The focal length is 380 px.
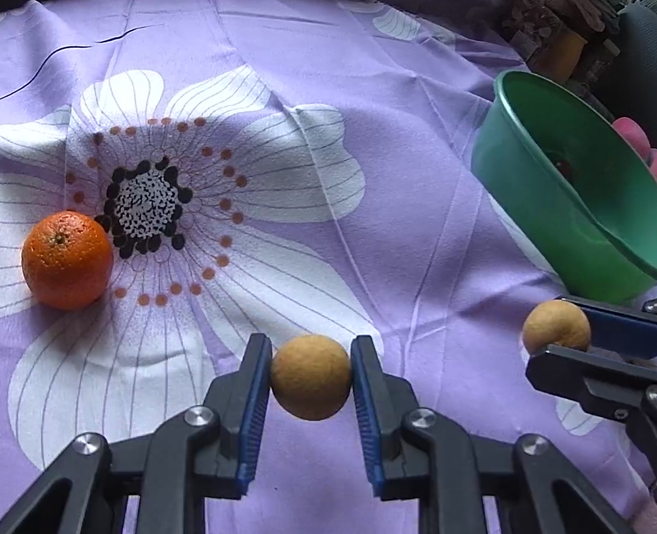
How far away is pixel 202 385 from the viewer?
0.141m

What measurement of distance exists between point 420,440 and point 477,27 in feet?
2.156

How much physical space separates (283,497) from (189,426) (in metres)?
0.076

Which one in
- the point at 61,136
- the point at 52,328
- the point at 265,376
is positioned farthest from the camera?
the point at 61,136

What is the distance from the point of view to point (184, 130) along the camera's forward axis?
17.4 cm

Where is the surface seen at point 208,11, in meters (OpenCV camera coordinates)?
(-0.120, -0.259, 0.301)

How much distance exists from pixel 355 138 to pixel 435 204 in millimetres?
60

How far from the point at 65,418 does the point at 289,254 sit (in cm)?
12.6

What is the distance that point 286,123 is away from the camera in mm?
194

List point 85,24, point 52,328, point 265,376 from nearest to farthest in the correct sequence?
point 265,376 → point 52,328 → point 85,24

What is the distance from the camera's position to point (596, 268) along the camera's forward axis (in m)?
0.175

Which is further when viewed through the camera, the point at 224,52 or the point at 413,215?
the point at 224,52

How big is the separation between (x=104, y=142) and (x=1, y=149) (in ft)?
0.204

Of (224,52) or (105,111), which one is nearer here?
(105,111)

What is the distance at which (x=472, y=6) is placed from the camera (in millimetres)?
487

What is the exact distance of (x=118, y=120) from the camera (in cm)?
16.4

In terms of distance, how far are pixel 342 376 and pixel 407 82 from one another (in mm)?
280

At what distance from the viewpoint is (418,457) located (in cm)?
7.2

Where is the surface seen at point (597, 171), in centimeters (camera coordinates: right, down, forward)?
(26.2, -8.9, 28.6)

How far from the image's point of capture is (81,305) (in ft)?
0.432

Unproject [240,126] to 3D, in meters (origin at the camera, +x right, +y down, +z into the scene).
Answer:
(-0.046, -0.074, 0.184)

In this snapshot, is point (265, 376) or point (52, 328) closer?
point (265, 376)

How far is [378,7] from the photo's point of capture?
1.363 feet
